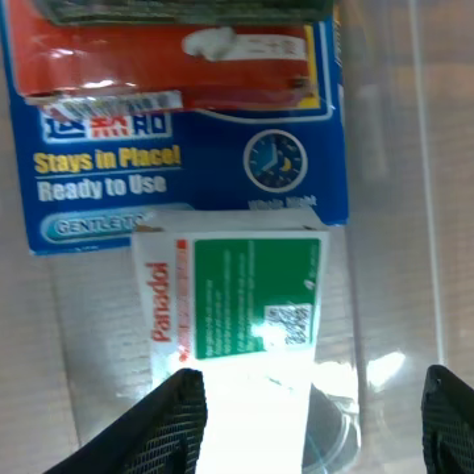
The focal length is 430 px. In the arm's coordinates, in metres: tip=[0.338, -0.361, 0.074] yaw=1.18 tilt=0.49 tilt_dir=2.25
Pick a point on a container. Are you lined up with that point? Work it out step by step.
Container: pixel (15, 353)
Spot straight below the gripper: (274, 353)
Error right in the image ≈ -0.087 m
Error up in the image ≈ -0.012 m
Image right, in the arm's axes = (cos(yaw), sin(yaw)) = (cos(1.18), sin(1.18)) = (0.381, 0.925)
Image up, in the arm's axes = (-sin(yaw), cos(yaw)) = (-0.925, 0.381)
Move = error right · image right + error up · image up = -0.087 · (0.381, 0.925) + (-0.012) · (-0.925, 0.381) = (-0.022, -0.085) m
Goal = tip + move = (0.338, -0.361) + (-0.022, -0.085) = (0.316, -0.446) m
Distance to move = √((-0.022)² + (-0.085)²) = 0.088 m
Lined up (within 0.02 m)? 0.088 ≥ 0.02, so no
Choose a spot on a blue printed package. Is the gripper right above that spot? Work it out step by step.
Blue printed package: pixel (111, 169)
Spot straight below the gripper: (274, 353)
Error right in the image ≈ -0.047 m
Error up in the image ≈ 0.053 m
Image right, in the arm's axes = (cos(yaw), sin(yaw)) = (cos(1.18), sin(1.18)) = (0.381, 0.925)
Image up, in the arm's axes = (-sin(yaw), cos(yaw)) = (-0.925, 0.381)
Move = error right · image right + error up · image up = -0.047 · (0.381, 0.925) + 0.053 · (-0.925, 0.381) = (-0.067, -0.023) m
Goal = tip + move = (0.338, -0.361) + (-0.067, -0.023) = (0.271, -0.384) m
Distance to move = √((-0.067)² + (-0.023)²) = 0.071 m
Lined up (within 0.02 m)? 0.071 ≥ 0.02, so no
